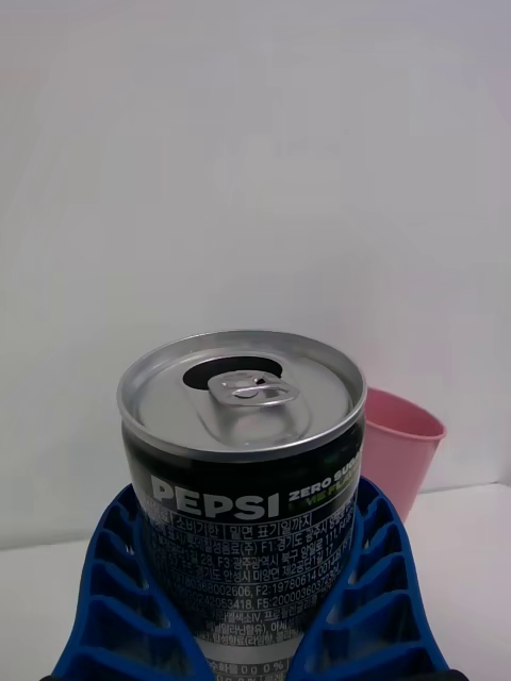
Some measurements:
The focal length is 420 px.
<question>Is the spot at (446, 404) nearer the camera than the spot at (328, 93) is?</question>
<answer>Nope</answer>
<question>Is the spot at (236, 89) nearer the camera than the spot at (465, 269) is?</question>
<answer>Yep</answer>
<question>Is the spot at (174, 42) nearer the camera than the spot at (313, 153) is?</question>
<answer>Yep</answer>
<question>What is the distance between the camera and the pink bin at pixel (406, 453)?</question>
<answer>Its depth is about 18.9 inches.</answer>
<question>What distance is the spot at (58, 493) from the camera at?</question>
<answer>Roughly 18.5 inches from the viewpoint.</answer>
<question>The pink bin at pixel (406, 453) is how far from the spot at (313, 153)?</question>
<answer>That's roughly 14.4 inches.</answer>
